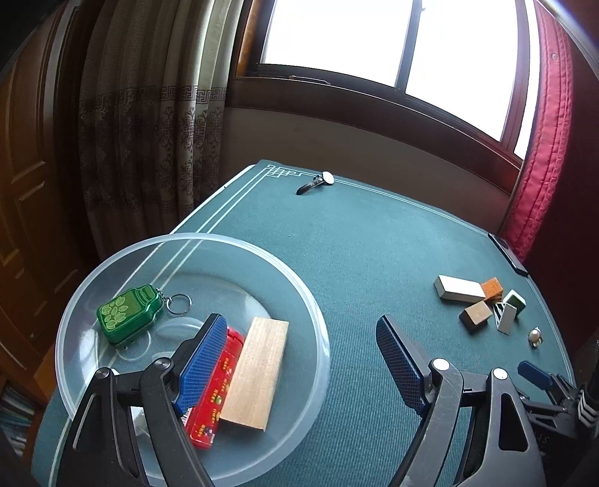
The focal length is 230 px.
farther from camera: the wooden block at (257,372) or the bowl at (311,325)?
A. the wooden block B. the bowl
Answer: B
farther from camera: the green keychain case at (130,313) or the red tin at (213,396)?
A. the red tin B. the green keychain case
Answer: B
farther from camera: the spot at pixel (150,303) or the spot at pixel (403,162)?
A. the spot at pixel (403,162) B. the spot at pixel (150,303)
Answer: A
farther from camera: the spot at pixel (140,136) or the spot at pixel (368,254)?
A. the spot at pixel (368,254) B. the spot at pixel (140,136)
Answer: B
farther from camera: the spot at pixel (339,279) or the spot at pixel (215,420)?
A. the spot at pixel (215,420) B. the spot at pixel (339,279)
Answer: B
